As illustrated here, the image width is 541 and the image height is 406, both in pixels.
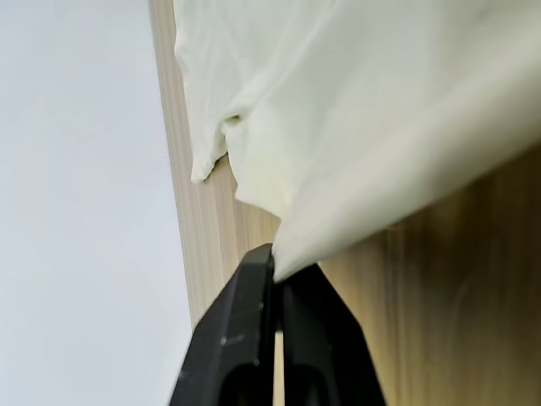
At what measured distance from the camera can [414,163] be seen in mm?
75

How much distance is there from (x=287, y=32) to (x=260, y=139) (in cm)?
5.0

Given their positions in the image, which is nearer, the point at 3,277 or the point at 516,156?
the point at 516,156

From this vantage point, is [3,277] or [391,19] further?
[3,277]

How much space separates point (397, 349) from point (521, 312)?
45mm

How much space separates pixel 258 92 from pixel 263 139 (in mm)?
28

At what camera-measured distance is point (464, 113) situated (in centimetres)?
6.4

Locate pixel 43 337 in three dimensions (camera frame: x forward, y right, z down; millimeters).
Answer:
(520, -476, 243)

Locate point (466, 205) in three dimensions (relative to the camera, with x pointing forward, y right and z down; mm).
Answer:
(71, 53, -4)

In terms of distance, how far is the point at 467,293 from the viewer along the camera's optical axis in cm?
7.8

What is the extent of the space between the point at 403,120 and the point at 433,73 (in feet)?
0.044

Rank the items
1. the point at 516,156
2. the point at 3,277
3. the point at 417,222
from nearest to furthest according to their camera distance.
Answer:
the point at 516,156 → the point at 417,222 → the point at 3,277

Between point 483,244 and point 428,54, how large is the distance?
54mm

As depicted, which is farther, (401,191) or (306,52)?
(306,52)

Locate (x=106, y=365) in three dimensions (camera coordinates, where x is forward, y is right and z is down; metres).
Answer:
(0.579, -0.383, 0.331)

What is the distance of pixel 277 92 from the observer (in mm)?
124

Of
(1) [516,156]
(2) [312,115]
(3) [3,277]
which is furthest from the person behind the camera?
(3) [3,277]

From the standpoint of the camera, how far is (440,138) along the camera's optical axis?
0.227 ft

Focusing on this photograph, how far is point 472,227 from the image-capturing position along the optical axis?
0.071 metres

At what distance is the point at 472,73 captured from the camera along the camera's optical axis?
63 millimetres

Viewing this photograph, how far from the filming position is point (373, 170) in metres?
0.086

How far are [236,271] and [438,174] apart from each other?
6.4cm

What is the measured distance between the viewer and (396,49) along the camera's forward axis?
7.8cm
